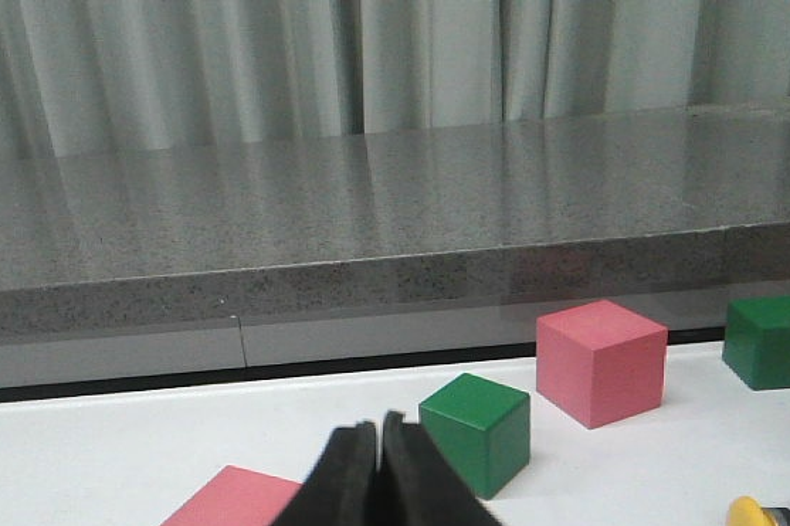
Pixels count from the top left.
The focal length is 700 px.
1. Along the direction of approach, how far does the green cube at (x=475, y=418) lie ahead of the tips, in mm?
249 mm
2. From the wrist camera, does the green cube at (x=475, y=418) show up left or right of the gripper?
right
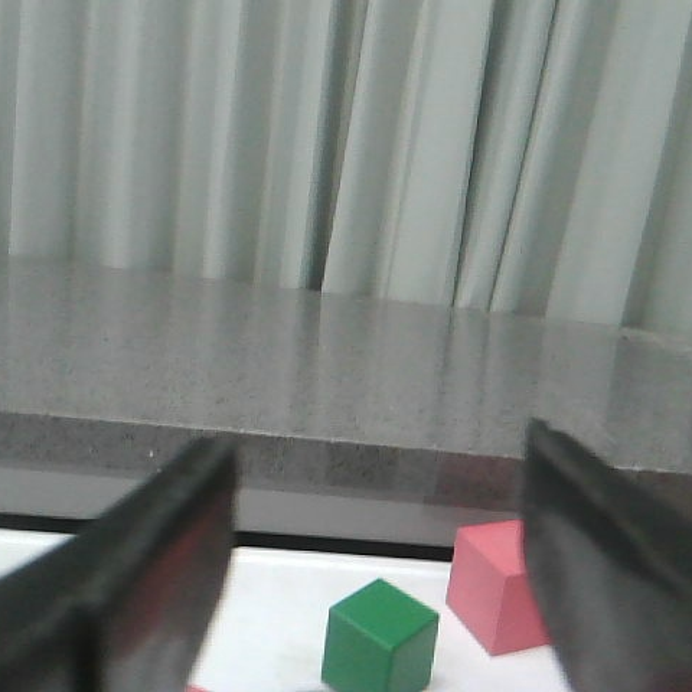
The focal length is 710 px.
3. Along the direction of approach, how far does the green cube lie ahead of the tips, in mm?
215 mm
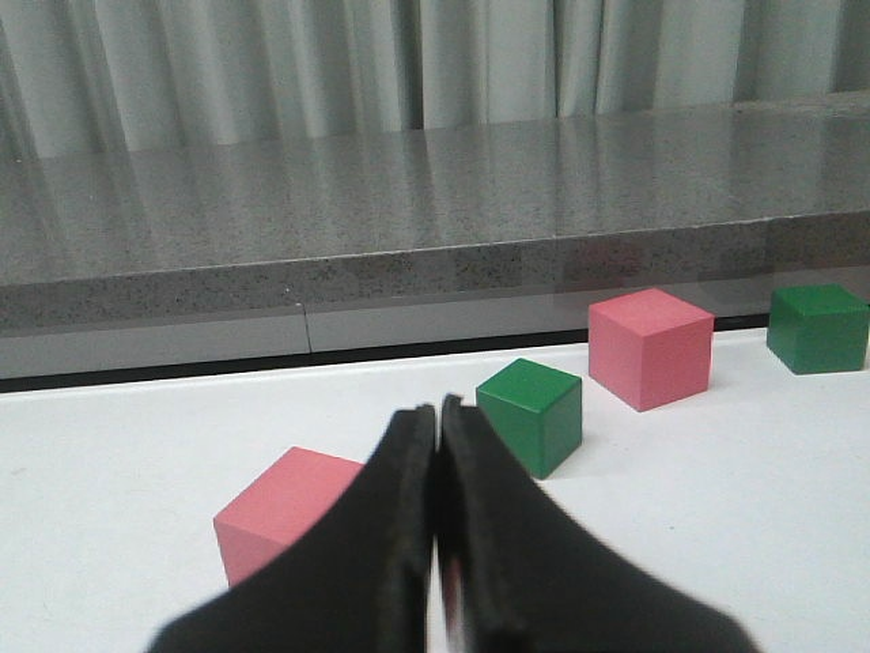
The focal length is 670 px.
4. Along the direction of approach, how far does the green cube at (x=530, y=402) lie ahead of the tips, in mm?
250 mm
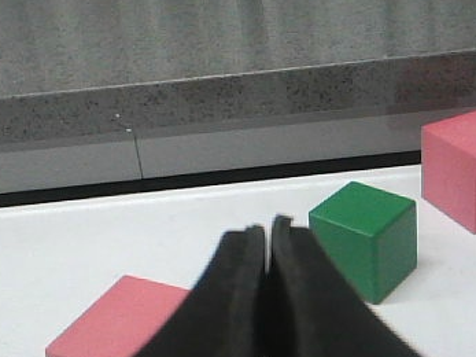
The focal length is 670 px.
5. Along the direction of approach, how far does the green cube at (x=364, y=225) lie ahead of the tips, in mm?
249 mm
